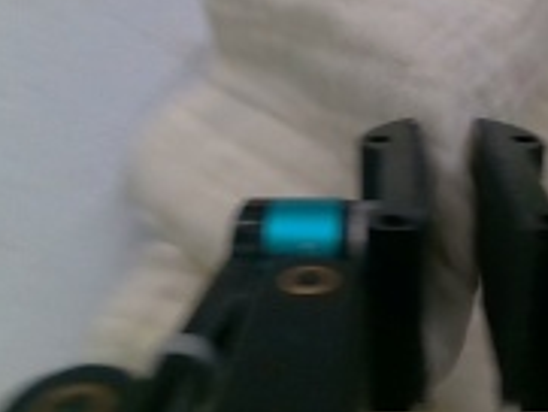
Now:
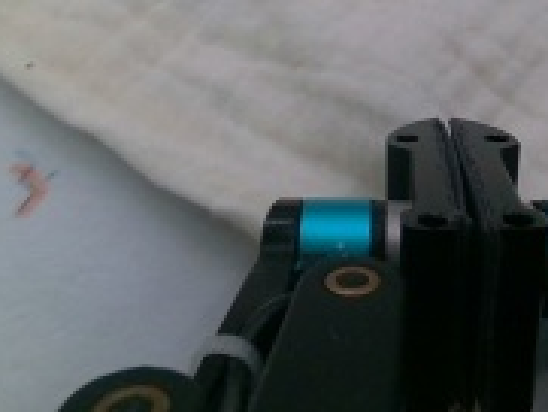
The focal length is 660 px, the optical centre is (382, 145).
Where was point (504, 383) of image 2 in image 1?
on the gripper
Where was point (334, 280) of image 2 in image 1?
on the gripper
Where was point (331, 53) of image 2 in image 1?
hidden
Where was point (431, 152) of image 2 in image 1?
on the gripper
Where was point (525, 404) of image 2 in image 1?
on the gripper
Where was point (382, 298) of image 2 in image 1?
on the gripper
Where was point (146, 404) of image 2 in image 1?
on the gripper
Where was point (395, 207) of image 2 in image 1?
on the gripper
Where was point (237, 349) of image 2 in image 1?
on the gripper
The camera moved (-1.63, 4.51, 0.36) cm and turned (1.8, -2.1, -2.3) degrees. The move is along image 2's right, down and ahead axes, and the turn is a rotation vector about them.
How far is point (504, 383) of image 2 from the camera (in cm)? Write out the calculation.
Match in image 1: it moves with the camera, so can't triangulate
Estimated depth ~ 7.9 cm
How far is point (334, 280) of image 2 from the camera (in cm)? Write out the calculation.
Match in image 1: it moves with the camera, so can't triangulate
Estimated depth ~ 7.1 cm
